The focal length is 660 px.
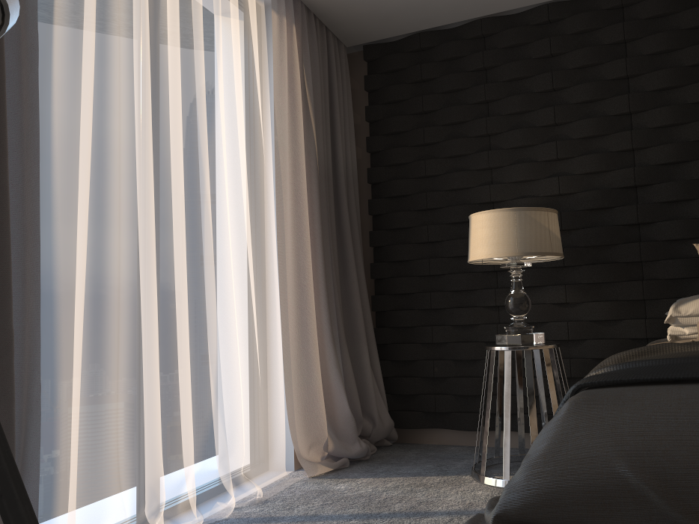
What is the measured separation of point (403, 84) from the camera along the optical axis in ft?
13.2

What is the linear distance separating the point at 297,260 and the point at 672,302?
6.28ft

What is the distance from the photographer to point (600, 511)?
1.26 m

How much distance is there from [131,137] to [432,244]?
2.03 metres

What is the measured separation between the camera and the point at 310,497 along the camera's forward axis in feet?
9.54

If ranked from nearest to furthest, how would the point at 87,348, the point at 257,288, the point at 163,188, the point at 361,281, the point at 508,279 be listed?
the point at 87,348
the point at 163,188
the point at 257,288
the point at 508,279
the point at 361,281

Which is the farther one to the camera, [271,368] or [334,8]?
[334,8]

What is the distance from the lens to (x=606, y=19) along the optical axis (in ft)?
11.3

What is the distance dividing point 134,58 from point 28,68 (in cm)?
52

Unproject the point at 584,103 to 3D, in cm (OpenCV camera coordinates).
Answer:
(129, -87, 348)

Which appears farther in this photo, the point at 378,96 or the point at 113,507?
the point at 378,96

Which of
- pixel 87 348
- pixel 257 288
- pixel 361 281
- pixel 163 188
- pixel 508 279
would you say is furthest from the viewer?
pixel 361 281

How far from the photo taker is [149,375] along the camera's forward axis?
7.53 feet

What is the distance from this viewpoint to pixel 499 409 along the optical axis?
10.7ft

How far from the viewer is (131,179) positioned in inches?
91.4

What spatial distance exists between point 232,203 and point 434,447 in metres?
1.86

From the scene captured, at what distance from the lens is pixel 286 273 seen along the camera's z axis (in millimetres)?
3307

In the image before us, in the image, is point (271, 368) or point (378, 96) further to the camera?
point (378, 96)

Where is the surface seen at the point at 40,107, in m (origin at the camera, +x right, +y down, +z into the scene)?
(-0.88, -0.44, 2.00)

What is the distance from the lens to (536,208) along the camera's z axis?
2.94 m

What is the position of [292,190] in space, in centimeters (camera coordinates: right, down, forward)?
(-29, -37, 342)

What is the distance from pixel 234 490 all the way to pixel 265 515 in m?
0.26

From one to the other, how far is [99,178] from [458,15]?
7.93 ft
